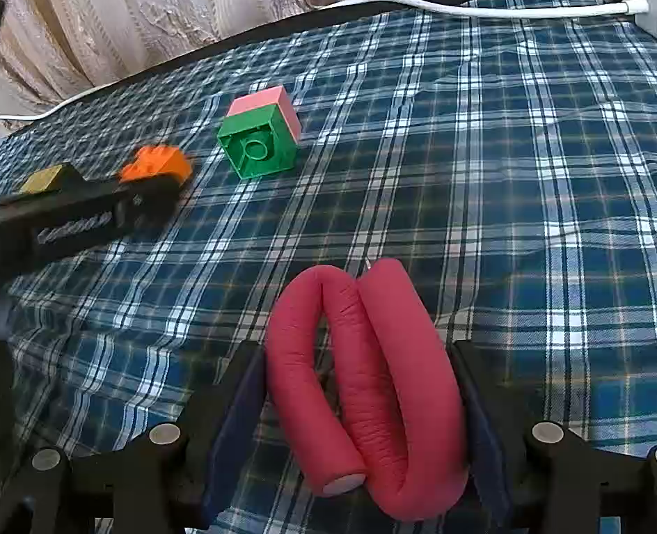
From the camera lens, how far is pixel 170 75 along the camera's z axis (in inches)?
16.20

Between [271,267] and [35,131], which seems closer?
[271,267]

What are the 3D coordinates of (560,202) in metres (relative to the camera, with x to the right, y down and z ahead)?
(0.092, -0.025, 0.151)

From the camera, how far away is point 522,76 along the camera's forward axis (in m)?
0.21

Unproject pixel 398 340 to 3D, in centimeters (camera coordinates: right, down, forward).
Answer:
(1.7, 1.9, 10.5)

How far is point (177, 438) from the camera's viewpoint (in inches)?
3.07

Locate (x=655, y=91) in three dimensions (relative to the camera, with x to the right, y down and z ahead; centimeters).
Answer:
(17.5, -9.2, 16.6)

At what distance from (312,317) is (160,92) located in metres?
0.36

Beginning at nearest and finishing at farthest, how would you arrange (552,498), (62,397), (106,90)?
(552,498), (62,397), (106,90)

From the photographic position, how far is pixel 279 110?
212 mm

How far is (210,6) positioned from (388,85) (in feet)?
0.92

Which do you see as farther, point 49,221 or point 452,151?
point 452,151

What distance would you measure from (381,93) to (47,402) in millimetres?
255

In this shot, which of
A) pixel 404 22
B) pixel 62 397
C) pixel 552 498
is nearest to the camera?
pixel 552 498

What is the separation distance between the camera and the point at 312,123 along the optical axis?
0.800 ft

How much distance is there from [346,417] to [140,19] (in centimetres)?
49.3

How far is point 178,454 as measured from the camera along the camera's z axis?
7.6 centimetres

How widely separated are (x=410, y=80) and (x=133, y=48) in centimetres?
39.5

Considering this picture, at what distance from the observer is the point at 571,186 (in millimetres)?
153

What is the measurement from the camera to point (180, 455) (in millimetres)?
76

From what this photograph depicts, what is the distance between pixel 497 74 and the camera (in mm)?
217

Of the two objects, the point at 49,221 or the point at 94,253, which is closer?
the point at 49,221

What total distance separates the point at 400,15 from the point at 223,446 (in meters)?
0.35
